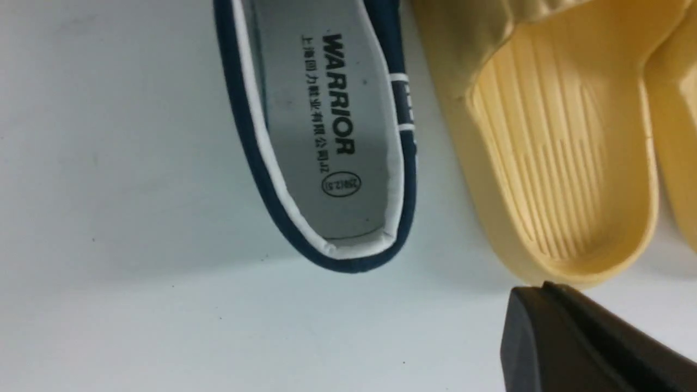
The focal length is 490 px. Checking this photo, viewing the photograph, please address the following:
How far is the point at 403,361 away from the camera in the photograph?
0.251 m

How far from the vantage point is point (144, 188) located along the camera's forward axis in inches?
8.84

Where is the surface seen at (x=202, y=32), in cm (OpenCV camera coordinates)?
(-6.7, -7.6, 22.3)

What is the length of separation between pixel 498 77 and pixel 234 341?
6.94 inches

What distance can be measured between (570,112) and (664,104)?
0.142ft

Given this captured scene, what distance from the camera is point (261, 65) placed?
207 mm

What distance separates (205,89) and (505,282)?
0.579ft

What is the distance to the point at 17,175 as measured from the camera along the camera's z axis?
0.710 feet

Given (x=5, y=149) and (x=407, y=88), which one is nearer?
(x=407, y=88)

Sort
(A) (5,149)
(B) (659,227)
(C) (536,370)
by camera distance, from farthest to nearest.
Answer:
(B) (659,227) → (A) (5,149) → (C) (536,370)

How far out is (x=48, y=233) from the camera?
0.722 ft

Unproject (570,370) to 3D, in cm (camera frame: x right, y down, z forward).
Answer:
(3.8, 2.9, 8.6)

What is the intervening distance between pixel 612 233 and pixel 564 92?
0.240ft

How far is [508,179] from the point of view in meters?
0.227

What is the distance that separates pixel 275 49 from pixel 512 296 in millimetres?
146

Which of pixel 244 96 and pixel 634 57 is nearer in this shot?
pixel 244 96

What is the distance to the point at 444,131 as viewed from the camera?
0.799ft

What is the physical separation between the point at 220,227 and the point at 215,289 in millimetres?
30

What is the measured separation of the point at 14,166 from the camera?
0.708 feet

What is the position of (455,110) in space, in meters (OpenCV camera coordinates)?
(0.048, -0.042, 0.225)

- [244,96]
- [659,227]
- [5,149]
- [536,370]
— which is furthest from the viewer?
[659,227]

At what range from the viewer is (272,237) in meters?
0.235
